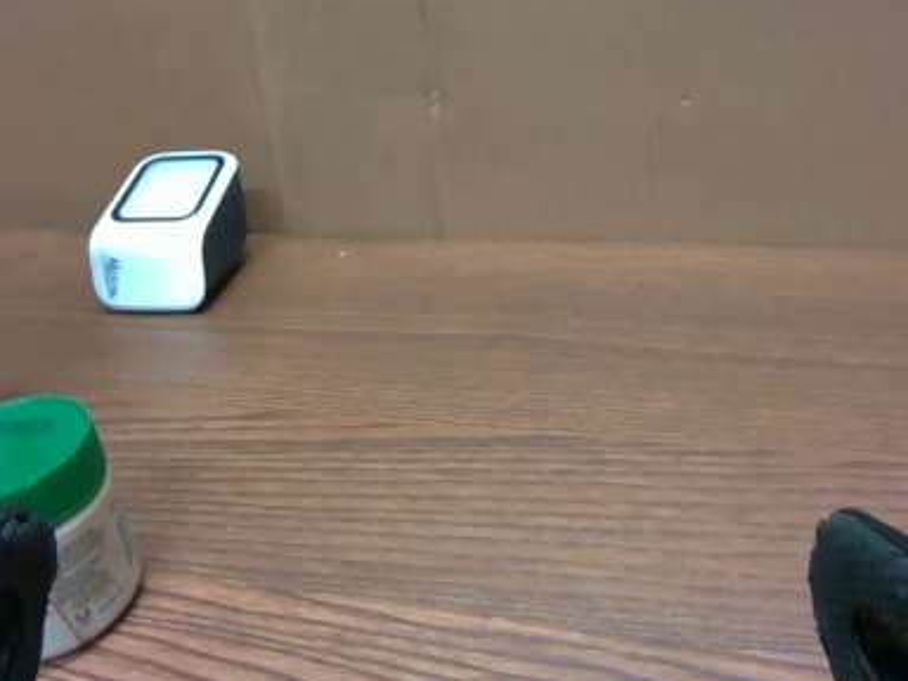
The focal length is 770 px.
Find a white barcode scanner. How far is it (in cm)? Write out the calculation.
Location: (166, 235)
Opposite edges: (93, 231), (244, 231)
Size in the image = 244 - 93 = 151 px
Actual size ≈ 11.1 cm
Depth = focal length · actual size / size in the image = 770 · 11.1 / 151 = 56.6 cm
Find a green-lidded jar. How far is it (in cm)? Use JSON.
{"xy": [15, 457], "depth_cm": 28.6}
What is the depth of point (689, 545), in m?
0.332
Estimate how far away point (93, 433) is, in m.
0.301
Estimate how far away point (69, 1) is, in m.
0.659
